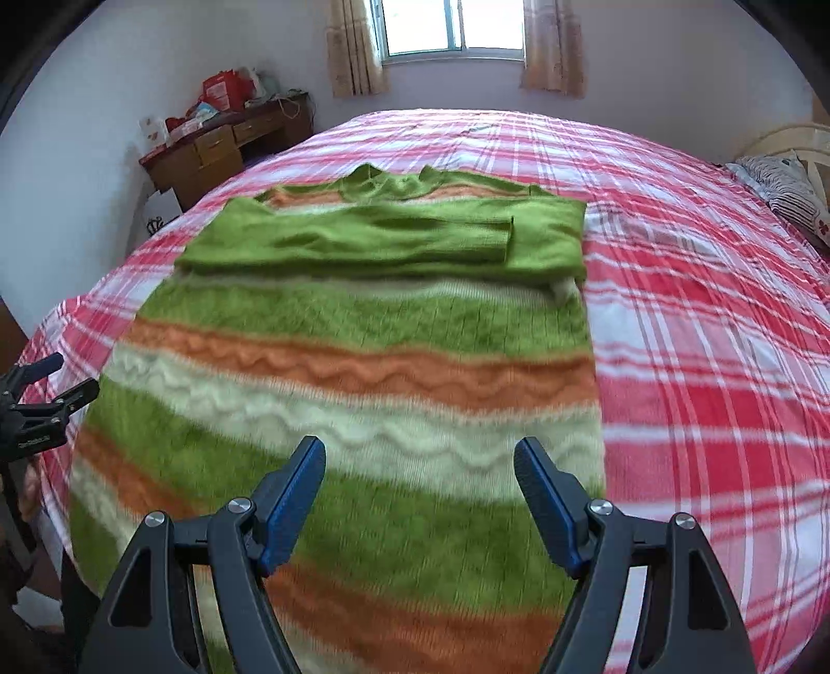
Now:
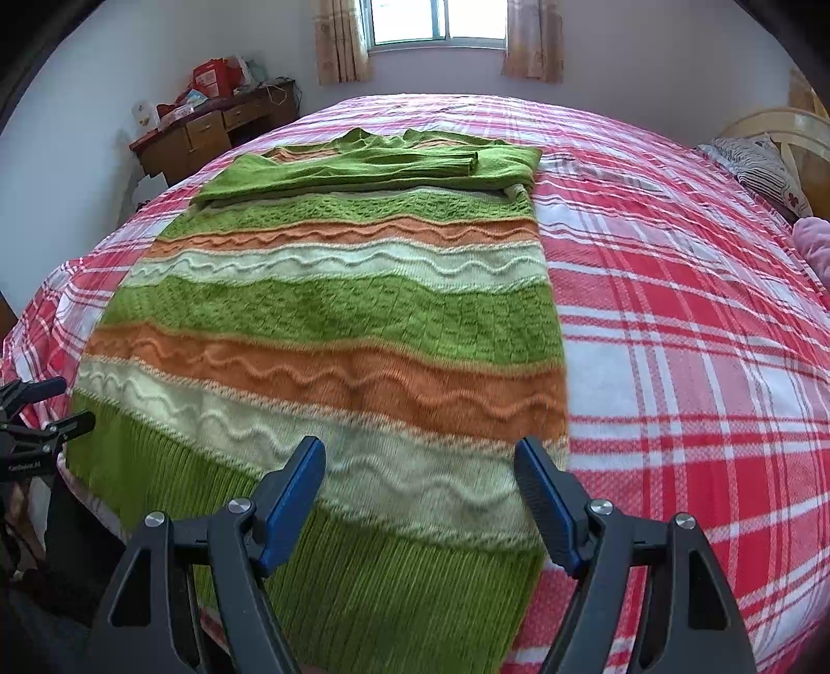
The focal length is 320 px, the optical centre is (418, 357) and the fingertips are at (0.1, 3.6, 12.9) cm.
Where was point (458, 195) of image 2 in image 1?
[493, 300]
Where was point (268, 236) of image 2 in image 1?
[249, 352]
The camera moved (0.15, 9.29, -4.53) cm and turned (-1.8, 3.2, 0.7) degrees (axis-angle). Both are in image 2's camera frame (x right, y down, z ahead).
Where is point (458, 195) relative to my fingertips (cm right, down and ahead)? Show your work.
Match in image 1: (493, 300)
Lens distortion: too large to triangulate
Estimated depth ≈ 24.1 cm
Right of the camera ≈ 3.4 cm
Down from the camera ≈ -13.5 cm
From the fingertips = (right, down, depth) − fingertips = (3.4, -13.5, 24.1) − (0.1, 3.6, 12.9) = (3.3, -17.1, 11.2) cm
Is that point where the fingertips would close? no
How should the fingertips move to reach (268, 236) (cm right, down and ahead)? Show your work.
Match in image 1: (249, 352)
Lens distortion: too large to triangulate
Estimated depth ≈ 23.0 cm
Right of the camera ≈ -12.4 cm
Down from the camera ≈ -10.0 cm
From the fingertips = (right, down, depth) − fingertips = (-12.4, -10.0, 23.0) − (0.1, 3.6, 12.9) = (-12.5, -13.6, 10.1) cm
Is that point where the fingertips would close? no
